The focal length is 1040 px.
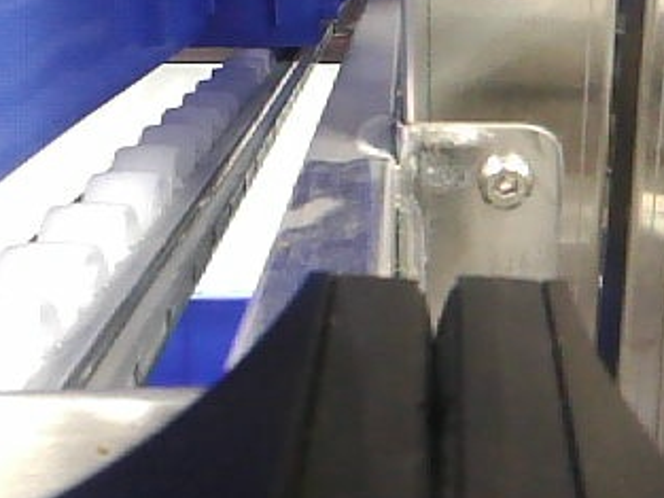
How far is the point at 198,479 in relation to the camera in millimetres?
74

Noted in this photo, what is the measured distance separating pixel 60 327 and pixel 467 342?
236 millimetres

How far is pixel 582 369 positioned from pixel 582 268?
17.1 centimetres

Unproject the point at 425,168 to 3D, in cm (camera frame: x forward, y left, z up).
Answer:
(24.7, -2.2, 1.9)

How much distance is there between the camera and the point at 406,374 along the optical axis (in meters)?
0.092

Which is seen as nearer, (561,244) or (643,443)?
(643,443)

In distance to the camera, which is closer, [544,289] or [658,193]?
[544,289]

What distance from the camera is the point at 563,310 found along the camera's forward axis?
0.342 feet

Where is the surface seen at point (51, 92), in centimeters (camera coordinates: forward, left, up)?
(34.0, 8.9, 5.0)

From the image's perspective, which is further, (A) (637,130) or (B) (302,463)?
(A) (637,130)

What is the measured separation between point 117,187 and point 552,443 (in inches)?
14.11

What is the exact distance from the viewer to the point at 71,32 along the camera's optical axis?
360 mm

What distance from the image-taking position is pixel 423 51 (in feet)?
0.785

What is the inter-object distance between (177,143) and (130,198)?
0.269 feet

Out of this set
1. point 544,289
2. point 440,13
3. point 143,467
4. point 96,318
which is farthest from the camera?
point 96,318

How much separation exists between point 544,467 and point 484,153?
0.562 feet

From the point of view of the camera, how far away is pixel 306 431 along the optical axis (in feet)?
0.264

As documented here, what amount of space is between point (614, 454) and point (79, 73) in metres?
0.315

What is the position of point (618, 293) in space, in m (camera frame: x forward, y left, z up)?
(0.266, -0.073, -0.011)

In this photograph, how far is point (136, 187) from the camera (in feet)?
1.388

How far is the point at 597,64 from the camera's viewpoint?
242 mm

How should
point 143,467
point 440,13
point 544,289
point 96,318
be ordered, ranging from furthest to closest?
point 96,318 → point 440,13 → point 544,289 → point 143,467

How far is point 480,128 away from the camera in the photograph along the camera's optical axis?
24.1 cm
